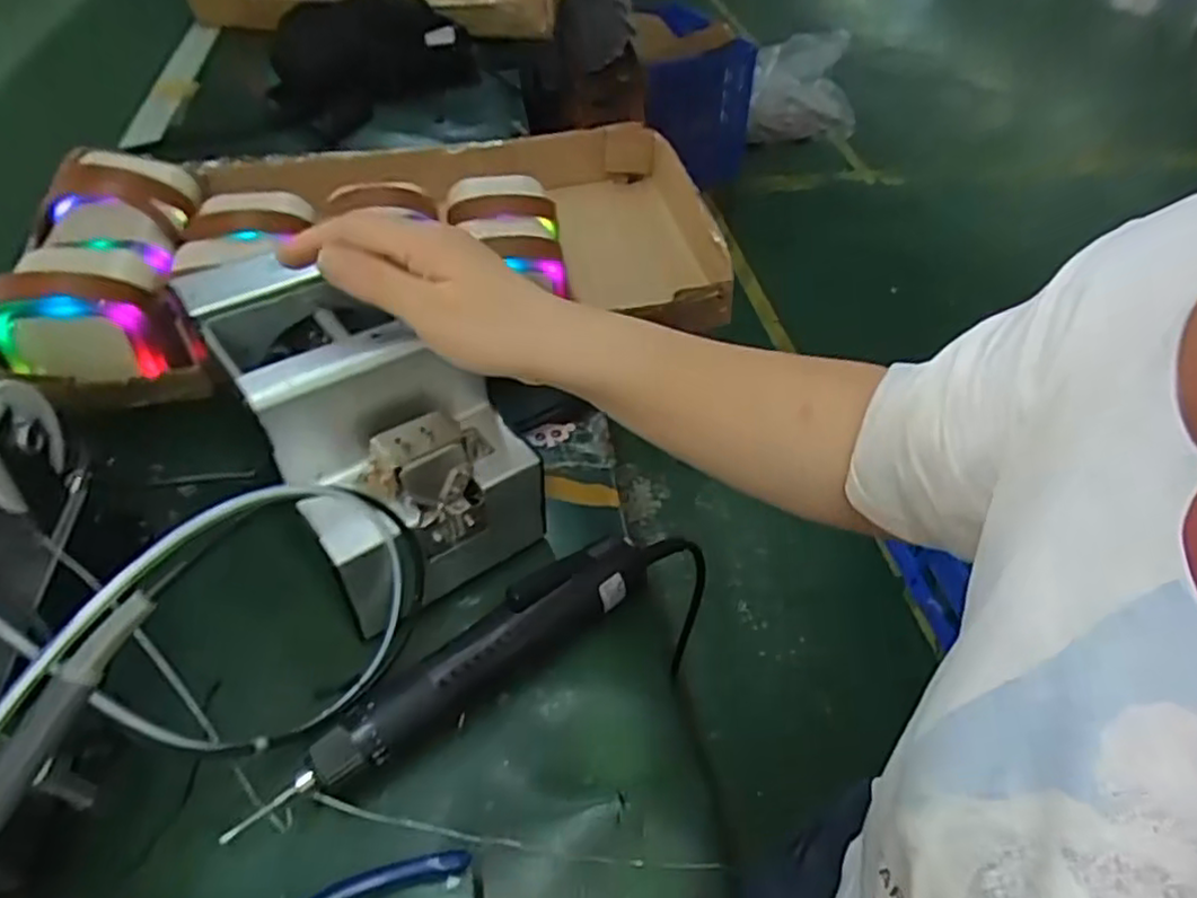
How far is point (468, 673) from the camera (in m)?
0.389
